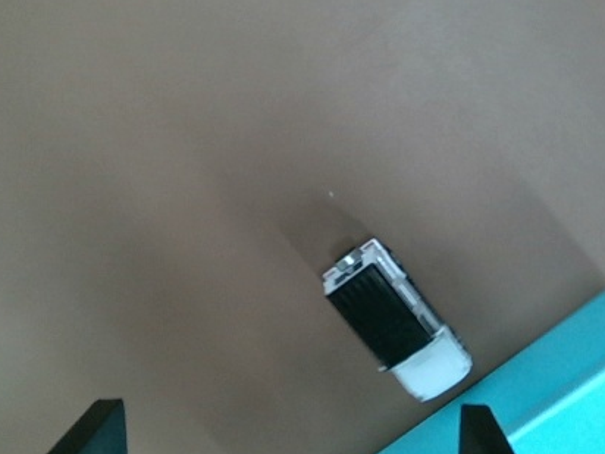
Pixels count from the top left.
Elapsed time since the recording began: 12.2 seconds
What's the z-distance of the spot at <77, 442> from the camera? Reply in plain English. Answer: In camera coordinates, the spot at <77, 442> has a depth of 5.1 inches.
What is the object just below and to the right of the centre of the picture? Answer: It is a small toy vehicle with a black and white top.
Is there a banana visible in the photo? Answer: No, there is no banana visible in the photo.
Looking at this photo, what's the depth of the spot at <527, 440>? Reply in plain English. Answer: The image puts the spot at <527, 440> at a depth of 17.6 inches.
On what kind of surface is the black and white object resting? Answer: The black and white object is resting on a plain brownish surface.
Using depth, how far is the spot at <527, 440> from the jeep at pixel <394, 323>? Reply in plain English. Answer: Measured point to point, the spot at <527, 440> and the jeep at pixel <394, 323> are 6.6 inches apart.
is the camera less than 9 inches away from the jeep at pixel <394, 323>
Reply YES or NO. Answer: NO.
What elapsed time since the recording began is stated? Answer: 12.2 seconds
